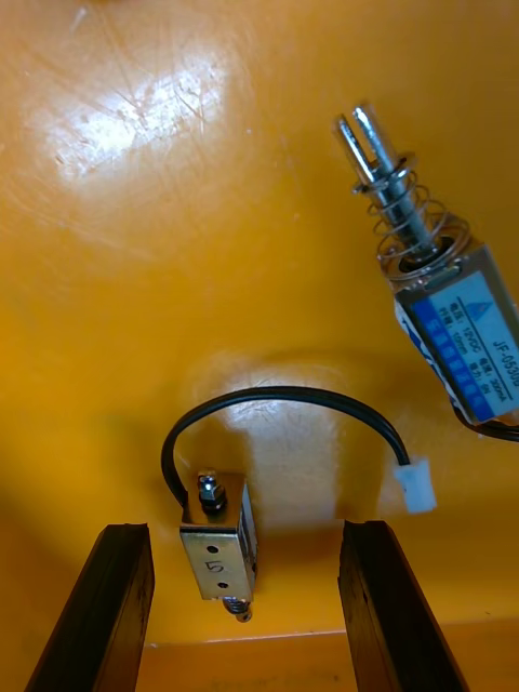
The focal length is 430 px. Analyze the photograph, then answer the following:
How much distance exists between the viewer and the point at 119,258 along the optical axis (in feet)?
0.263

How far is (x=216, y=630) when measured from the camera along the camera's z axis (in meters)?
0.144

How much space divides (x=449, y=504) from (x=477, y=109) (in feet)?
0.280

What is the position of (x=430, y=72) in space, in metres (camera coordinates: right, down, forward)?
(0.026, -0.038, 0.060)

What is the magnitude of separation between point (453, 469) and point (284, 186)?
7.3 centimetres

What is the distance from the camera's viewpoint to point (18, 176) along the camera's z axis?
7.5cm

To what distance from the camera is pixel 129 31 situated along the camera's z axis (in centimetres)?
6.2

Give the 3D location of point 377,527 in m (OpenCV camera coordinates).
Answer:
(0.029, 0.043, 0.094)

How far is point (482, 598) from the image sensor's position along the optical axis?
11.8cm

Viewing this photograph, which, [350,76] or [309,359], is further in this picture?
[309,359]

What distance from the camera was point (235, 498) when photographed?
101 mm

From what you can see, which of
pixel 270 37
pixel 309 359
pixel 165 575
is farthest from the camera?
pixel 165 575

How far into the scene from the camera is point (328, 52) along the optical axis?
0.198 ft

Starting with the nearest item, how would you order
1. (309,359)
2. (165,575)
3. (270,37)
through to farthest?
(270,37)
(309,359)
(165,575)

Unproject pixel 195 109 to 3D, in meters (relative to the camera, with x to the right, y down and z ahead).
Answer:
(-0.008, -0.035, 0.066)

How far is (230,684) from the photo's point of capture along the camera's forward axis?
0.453 feet

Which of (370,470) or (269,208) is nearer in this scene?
(269,208)

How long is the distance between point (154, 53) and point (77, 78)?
0.043ft

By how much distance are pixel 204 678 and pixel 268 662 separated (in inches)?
0.91

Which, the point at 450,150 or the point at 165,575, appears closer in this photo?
the point at 450,150

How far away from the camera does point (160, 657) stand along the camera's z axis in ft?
0.496

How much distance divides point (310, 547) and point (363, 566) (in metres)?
0.035
